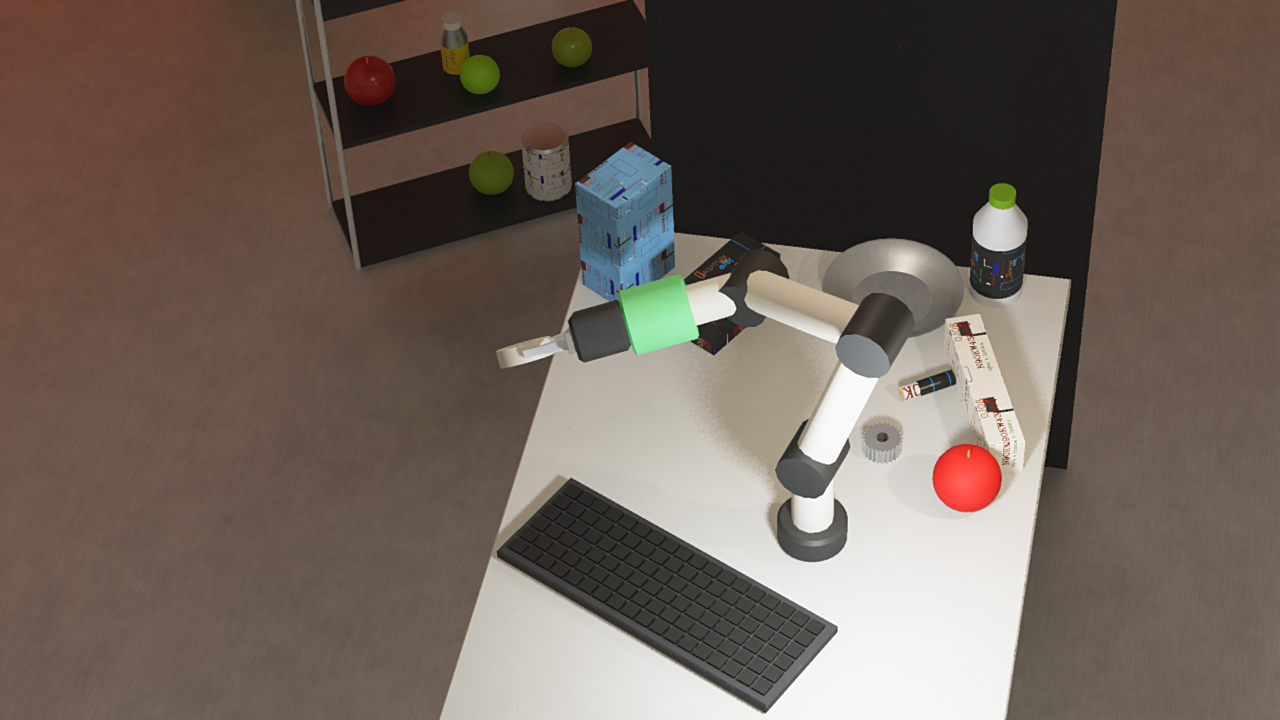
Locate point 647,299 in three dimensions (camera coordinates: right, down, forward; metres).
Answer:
(0.008, -0.065, 3.061)

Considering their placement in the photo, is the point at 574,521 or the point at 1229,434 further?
the point at 1229,434

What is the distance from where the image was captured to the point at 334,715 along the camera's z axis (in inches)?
152.03

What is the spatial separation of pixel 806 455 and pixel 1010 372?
389 mm

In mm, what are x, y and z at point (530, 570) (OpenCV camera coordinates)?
(-118, 226, 3056)

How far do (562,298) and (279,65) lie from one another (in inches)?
29.56

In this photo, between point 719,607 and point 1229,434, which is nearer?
point 719,607

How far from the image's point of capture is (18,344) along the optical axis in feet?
14.33

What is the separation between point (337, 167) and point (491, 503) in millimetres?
776

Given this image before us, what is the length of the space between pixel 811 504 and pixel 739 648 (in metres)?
0.17

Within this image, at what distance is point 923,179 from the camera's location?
12.339 ft

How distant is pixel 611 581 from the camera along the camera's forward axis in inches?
119.49

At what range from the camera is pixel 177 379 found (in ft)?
14.12

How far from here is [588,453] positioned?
10.447ft

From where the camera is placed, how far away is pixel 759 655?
2.96 m

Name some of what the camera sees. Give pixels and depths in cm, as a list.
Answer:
- box (625, 222): 324.7 cm

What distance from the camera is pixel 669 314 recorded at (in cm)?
305.5

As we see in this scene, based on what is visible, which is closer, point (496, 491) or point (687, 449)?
point (687, 449)
